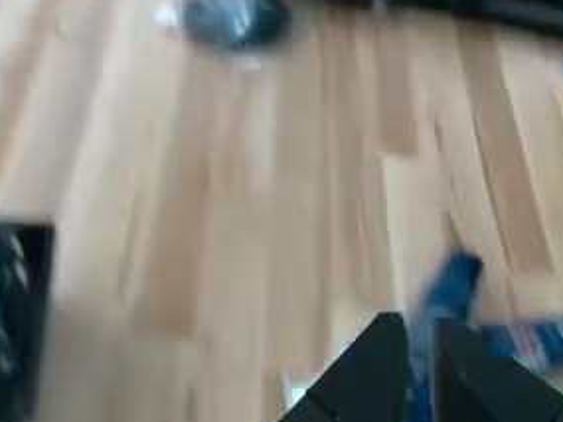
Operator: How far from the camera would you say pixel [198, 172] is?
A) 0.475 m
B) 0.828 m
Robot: A
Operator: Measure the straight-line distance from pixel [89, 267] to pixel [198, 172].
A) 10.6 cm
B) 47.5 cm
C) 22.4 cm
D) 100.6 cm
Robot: A
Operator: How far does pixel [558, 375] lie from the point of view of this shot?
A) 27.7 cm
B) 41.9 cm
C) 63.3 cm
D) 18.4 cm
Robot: B
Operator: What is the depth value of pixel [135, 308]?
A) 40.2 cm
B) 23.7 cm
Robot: A
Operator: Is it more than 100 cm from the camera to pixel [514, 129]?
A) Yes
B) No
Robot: B
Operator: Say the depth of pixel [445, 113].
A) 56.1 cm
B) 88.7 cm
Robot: A
